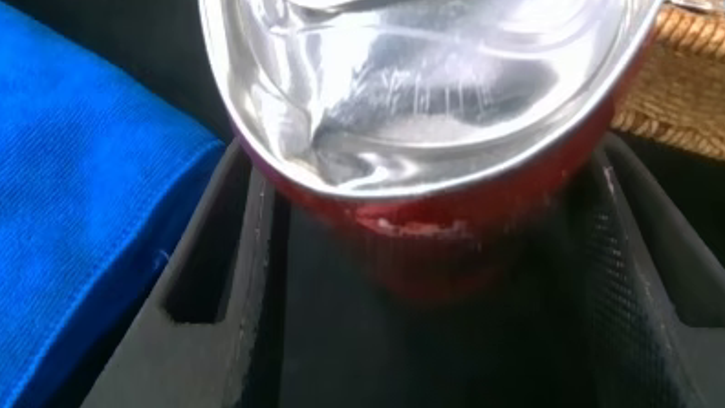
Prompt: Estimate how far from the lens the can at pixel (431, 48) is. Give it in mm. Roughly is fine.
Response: Roughly 86 millimetres.

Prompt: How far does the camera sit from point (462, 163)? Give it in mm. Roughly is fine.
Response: It's roughly 85 millimetres from the lens.

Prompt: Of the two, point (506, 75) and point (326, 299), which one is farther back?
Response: It would be point (326, 299).

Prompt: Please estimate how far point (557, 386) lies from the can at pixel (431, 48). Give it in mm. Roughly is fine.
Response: ~139 millimetres

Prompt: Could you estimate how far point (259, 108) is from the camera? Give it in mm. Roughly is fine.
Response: Around 91 millimetres.

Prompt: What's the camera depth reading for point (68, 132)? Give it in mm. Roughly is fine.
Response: 194 millimetres from the camera.

